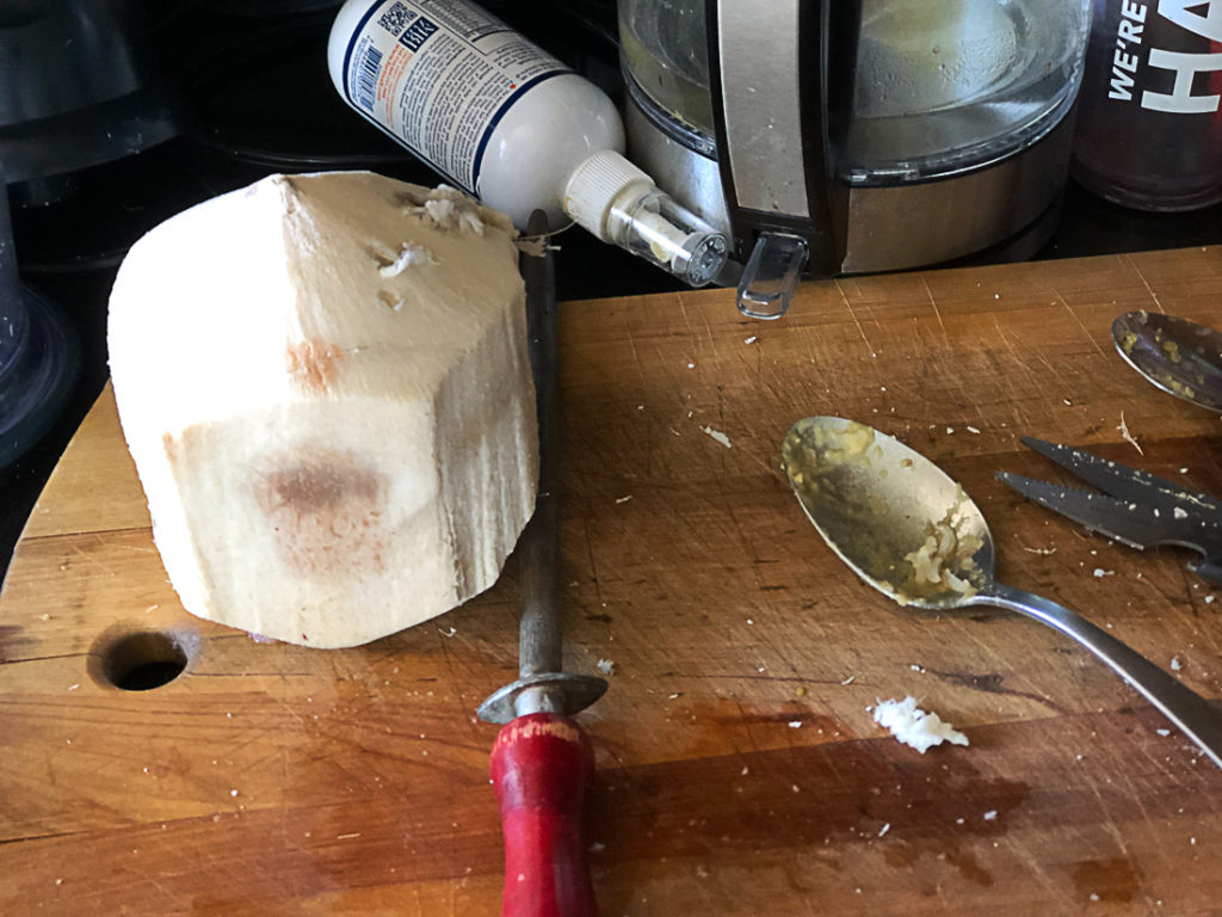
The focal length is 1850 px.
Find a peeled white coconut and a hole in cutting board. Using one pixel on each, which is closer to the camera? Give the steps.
Peeled white coconut: at (328, 404), depth ≈ 48.6 cm
Hole in cutting board: at (142, 660), depth ≈ 53.6 cm
Compare the depths: 48.6 < 53.6
Closer: peeled white coconut
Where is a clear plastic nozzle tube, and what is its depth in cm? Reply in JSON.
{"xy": [643, 219], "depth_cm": 61.4}
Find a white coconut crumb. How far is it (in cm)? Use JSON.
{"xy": [915, 725], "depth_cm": 50.1}
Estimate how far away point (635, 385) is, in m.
0.60
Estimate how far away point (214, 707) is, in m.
0.51
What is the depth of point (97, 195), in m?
0.71
